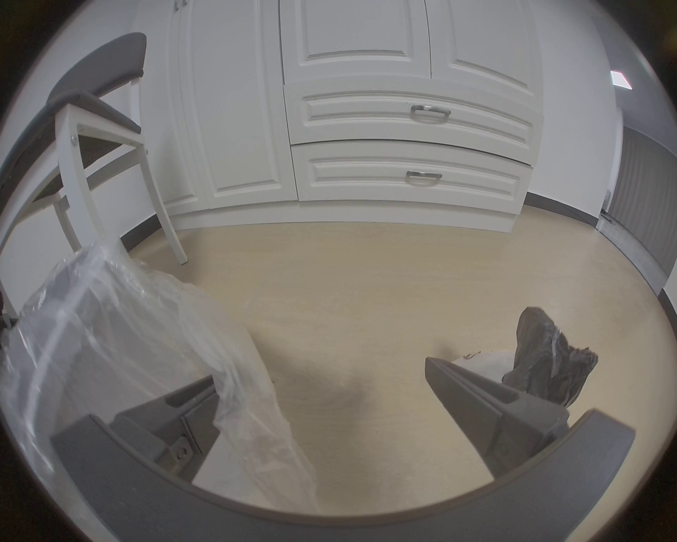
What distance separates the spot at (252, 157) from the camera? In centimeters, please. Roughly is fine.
Roughly 51 cm from the viewpoint.
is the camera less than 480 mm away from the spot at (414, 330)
Yes.
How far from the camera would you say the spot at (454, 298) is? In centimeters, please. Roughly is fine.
It's about 33 cm away.
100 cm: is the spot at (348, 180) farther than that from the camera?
No.
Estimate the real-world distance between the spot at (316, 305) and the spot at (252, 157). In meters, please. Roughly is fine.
Looks like 0.52 m.
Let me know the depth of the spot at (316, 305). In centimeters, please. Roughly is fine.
34 cm or so.
